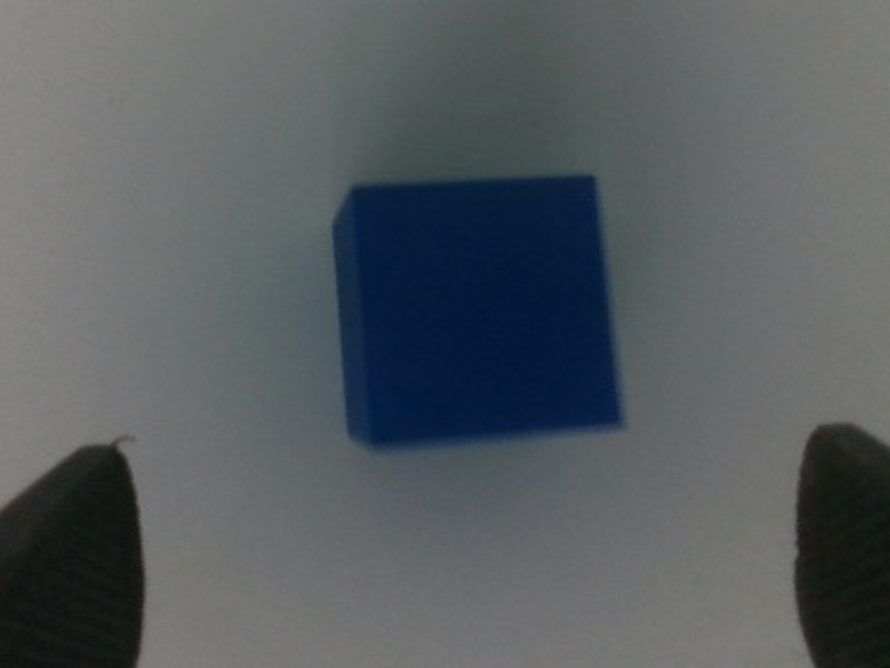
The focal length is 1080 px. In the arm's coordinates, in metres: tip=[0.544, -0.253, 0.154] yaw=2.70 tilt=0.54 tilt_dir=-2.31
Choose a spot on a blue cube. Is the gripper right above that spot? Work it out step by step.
Blue cube: pixel (471, 275)
Spot straight below the gripper: (390, 458)
Error right in the picture ≈ 0.016 m
Error up in the picture ≈ 0.033 m
Picture right, in the arm's axes = (cos(yaw), sin(yaw)) = (cos(2.70), sin(2.70)) = (-0.904, 0.427)
Picture up, in the arm's axes = (-sin(yaw), cos(yaw)) = (-0.427, -0.904)
Move = error right × picture right + error up × picture up = 0.016 × (-0.904, 0.427) + 0.033 × (-0.427, -0.904) = (-0.029, -0.023) m
Goal = tip + move = (0.544, -0.253) + (-0.029, -0.023) = (0.515, -0.276) m
Length of the move = √((-0.029)² + (-0.023)²) = 0.037 m
Lined up (within 0.02 m)? 0.037 ≥ 0.02, so no
